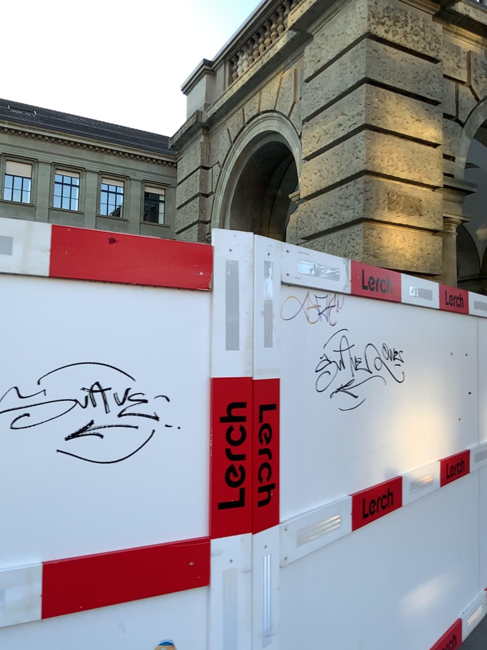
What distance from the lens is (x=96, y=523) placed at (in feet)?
5.09

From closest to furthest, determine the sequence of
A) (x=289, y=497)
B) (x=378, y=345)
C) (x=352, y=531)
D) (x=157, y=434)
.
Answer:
1. (x=157, y=434)
2. (x=289, y=497)
3. (x=352, y=531)
4. (x=378, y=345)

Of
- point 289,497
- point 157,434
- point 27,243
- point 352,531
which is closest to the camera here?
point 27,243

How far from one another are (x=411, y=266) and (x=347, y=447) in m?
1.03

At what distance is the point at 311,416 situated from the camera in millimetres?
2082

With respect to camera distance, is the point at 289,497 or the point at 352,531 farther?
the point at 352,531

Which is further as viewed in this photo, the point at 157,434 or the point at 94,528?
the point at 157,434

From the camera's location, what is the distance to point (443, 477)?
3.02 m

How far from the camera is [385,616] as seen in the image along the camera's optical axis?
8.15ft

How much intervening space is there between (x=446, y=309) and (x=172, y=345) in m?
1.92

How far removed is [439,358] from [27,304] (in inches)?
91.0

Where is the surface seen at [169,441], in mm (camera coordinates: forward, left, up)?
(1687, 227, -387)

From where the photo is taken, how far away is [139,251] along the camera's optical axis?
163 centimetres

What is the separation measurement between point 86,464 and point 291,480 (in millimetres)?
795

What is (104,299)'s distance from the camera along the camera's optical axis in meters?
1.60

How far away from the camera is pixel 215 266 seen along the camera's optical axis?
5.90 feet

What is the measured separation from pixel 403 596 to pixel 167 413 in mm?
1756

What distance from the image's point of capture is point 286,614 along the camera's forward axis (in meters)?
1.92

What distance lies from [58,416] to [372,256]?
1727mm

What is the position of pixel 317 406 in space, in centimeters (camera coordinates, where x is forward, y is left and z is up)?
(211, -29, -35)

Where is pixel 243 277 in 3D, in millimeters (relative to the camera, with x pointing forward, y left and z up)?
(1793, -3, 137)

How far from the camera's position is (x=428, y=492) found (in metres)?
2.92
